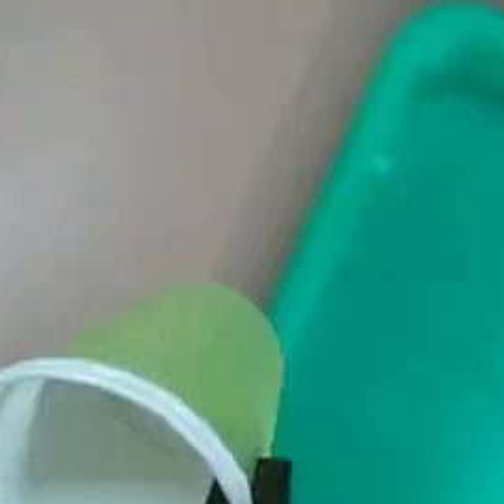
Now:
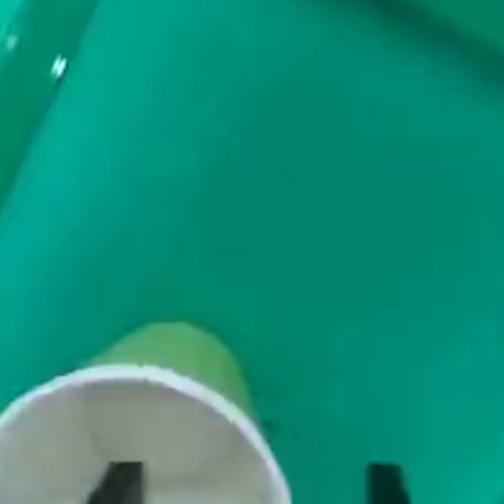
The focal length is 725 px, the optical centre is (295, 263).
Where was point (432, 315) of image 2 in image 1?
out of view
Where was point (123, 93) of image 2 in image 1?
[394, 176]
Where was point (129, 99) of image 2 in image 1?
[397, 180]
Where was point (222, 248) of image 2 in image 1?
[458, 272]
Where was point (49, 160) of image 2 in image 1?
[345, 222]
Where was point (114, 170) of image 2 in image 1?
[388, 226]
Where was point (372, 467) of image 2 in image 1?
on the gripper
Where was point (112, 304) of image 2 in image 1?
[387, 312]
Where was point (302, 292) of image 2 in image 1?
out of view
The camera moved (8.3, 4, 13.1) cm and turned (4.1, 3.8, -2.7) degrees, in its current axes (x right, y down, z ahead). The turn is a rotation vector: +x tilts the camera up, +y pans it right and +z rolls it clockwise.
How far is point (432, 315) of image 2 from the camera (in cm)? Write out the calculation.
Match in image 1: out of view, so can't triangulate
Depth ≈ 25.3 cm
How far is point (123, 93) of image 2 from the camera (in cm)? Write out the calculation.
Match in image 1: (394, 176)
Lens distortion: small
Without the rotation = (394, 176) rotated by (-4.1, -3.8, 2.7) degrees = (348, 232)
Parallax in x = 348 − 123 = 225 px
Pixels from centre = 348 − 295 = 53 px
Depth = (focal length × move right − pixels from centre × move ahead) ÷ parallax = (725 × 8.3 − 53 × 13.1) ÷ 225 = (6017.5 − 694.3) ÷ 225 = 5323.2 ÷ 225 = 23.7 cm
